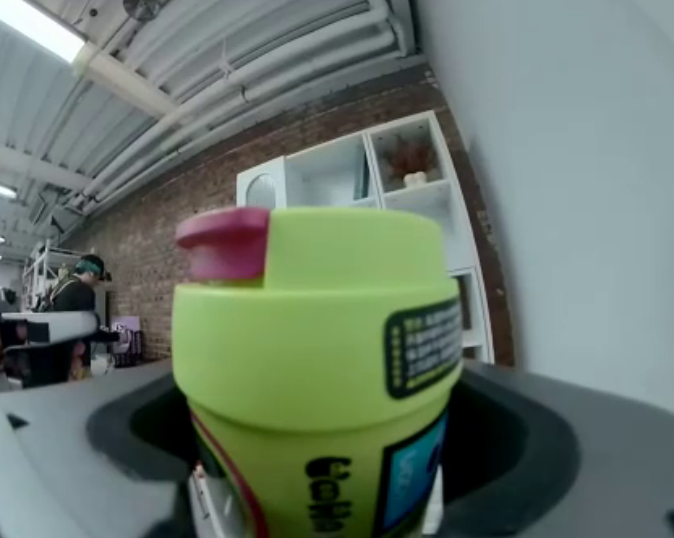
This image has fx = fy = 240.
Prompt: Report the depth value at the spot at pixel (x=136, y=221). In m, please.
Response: roughly 2.1 m

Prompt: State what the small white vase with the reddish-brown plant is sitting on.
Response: a white shelf

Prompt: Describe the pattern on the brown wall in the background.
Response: rows of bricks

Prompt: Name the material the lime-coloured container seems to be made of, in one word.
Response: plastic

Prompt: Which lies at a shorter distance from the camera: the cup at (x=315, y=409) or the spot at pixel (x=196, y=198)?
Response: the cup at (x=315, y=409)

